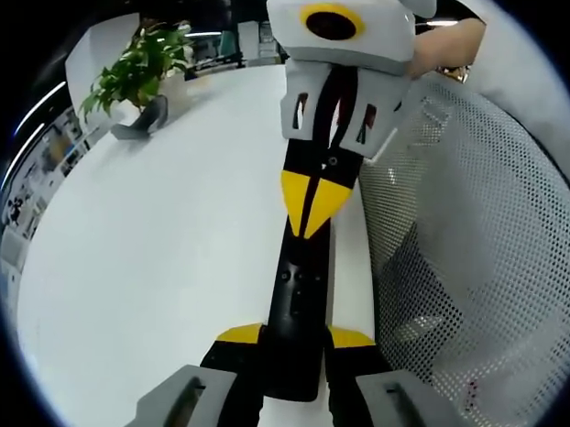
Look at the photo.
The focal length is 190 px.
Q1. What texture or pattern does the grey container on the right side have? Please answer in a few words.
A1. A perforated, mesh-like pattern

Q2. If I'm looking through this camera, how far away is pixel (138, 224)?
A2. 19.2 cm

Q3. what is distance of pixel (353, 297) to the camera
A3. 13.1 cm

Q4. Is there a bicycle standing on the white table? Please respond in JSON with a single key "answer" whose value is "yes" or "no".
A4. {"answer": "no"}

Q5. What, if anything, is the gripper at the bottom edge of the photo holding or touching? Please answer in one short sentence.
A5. The gripper is holding a long black object between its fingers.

